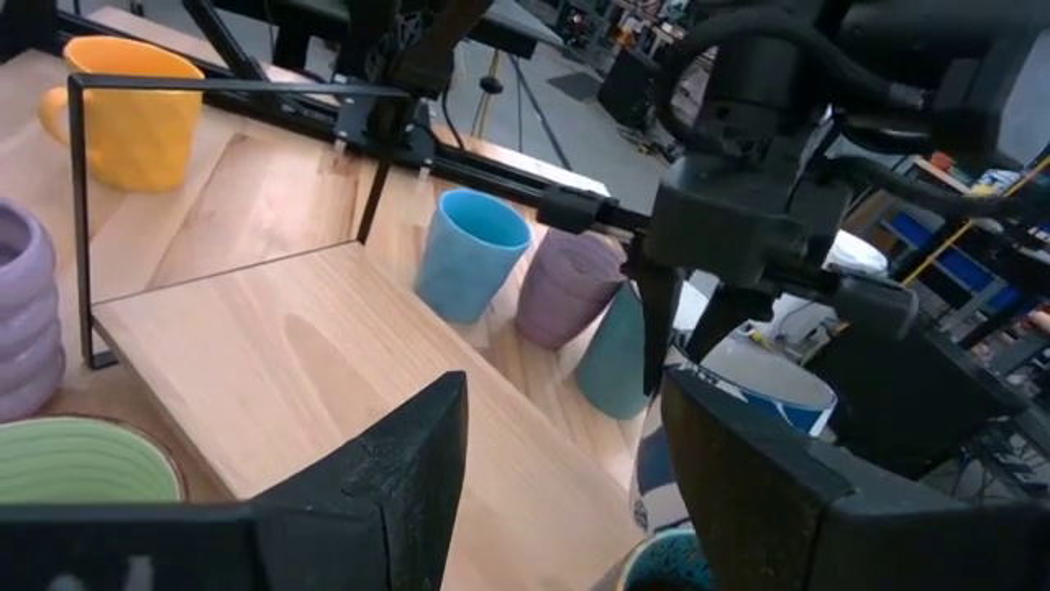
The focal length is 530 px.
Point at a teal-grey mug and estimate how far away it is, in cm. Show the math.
Location: (620, 353)
Edge pixels: (607, 310), (612, 418)
Size in pixels = √((612 − 607)² + (418 − 310)²) = 108 px
Actual size ≈ 10.4 cm
Distance = focal length × actual size ÷ size in pixels = 530 × 10.4 ÷ 108 = 51.0 cm
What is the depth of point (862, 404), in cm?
222.5
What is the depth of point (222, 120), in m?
0.60
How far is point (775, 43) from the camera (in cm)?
23.6
